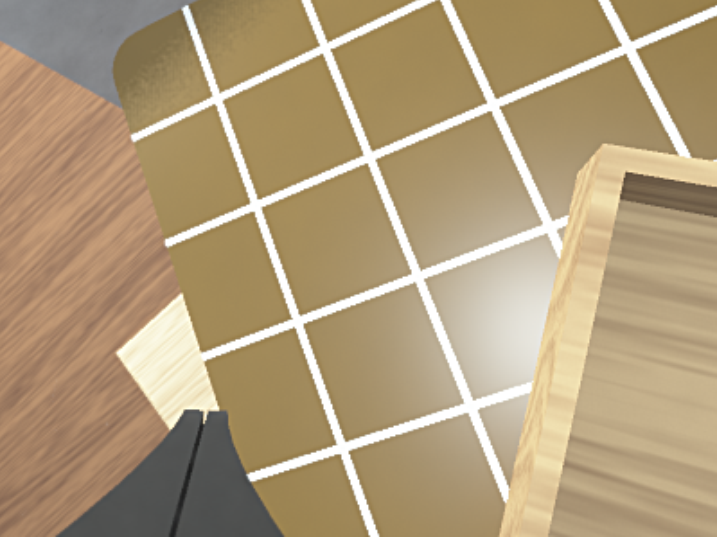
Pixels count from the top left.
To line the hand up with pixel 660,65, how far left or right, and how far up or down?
15.1 centimeters right; 8.8 centimeters up
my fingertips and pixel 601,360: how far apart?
14.7 centimeters
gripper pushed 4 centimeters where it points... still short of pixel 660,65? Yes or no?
Yes
